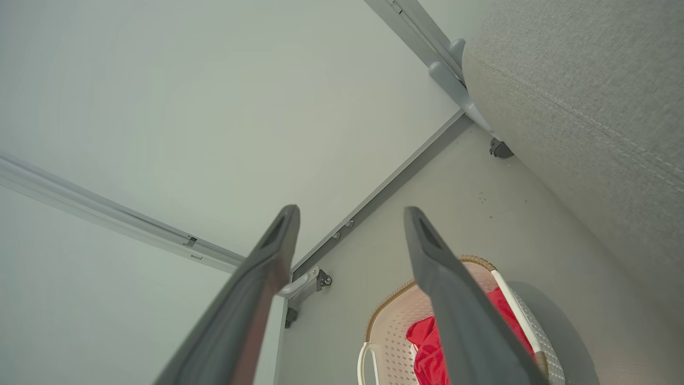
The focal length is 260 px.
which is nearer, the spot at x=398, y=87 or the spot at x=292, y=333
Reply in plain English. Closer: the spot at x=398, y=87
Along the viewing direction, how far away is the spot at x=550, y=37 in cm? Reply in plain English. 25.0 centimeters, roughly.
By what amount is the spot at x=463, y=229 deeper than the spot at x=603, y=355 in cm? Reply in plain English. Roughly 28.7 centimeters farther from the camera.
